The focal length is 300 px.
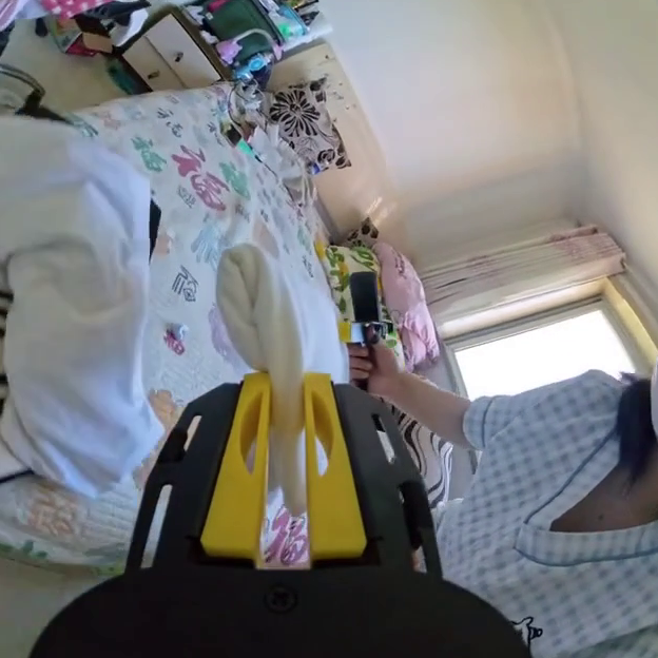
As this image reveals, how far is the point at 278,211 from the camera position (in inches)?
51.42

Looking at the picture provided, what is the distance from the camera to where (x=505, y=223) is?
98.58 inches

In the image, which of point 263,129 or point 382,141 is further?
point 382,141

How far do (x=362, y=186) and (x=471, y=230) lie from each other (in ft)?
3.75

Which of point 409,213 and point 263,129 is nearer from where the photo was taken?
point 263,129

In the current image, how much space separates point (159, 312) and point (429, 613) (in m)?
0.52

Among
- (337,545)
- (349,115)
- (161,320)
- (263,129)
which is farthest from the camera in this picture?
(349,115)

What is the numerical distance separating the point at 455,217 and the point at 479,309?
931 mm

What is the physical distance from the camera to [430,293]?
96.67 inches

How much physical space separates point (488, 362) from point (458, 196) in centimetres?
143.8

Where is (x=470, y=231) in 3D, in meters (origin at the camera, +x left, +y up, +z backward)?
(-1.357, 0.942, -2.607)

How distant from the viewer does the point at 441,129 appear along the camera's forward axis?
1985 millimetres

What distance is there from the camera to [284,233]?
1.26 meters

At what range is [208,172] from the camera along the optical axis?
78.2 cm

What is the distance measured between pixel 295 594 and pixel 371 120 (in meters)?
2.53

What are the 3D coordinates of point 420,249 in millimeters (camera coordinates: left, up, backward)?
(-883, 771, -2763)

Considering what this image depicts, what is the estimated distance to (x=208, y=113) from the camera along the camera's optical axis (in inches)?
35.98

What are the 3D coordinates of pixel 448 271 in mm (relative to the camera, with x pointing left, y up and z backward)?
(-1044, 511, -2475)

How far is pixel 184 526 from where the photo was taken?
0.05 m

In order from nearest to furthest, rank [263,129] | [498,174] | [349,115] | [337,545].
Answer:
[337,545] → [263,129] → [349,115] → [498,174]

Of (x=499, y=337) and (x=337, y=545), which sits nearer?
(x=337, y=545)

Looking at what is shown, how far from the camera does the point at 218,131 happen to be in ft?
3.14

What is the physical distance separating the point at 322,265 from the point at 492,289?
1.43 metres
